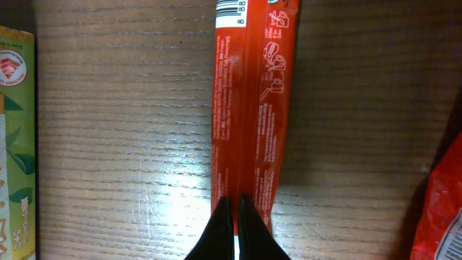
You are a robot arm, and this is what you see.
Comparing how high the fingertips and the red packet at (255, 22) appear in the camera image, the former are lower.
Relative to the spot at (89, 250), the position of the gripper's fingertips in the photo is higher.
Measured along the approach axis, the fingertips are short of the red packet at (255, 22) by 2.1 centimetres.
